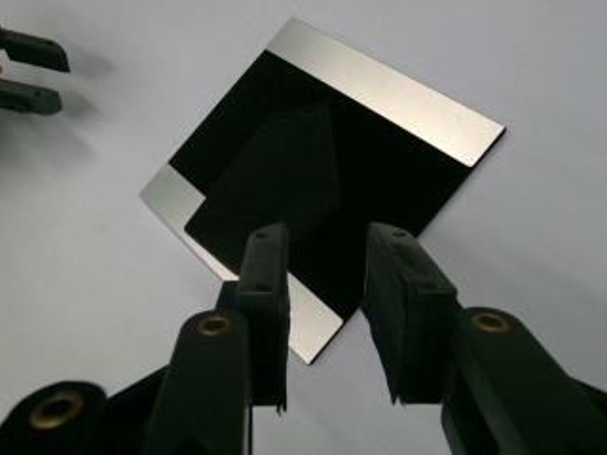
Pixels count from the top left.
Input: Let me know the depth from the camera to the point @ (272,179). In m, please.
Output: 0.245 m
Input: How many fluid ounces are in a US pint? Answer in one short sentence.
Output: A US pint contains 16 US fluid ounces.
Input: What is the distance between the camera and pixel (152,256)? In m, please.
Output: 0.258 m
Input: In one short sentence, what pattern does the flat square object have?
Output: It has a wide black band across the middle with a silvery strip on each of two opposite sides.
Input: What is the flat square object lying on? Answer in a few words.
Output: A plain pale surface
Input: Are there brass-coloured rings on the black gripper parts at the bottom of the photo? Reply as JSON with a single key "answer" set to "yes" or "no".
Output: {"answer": "yes"}
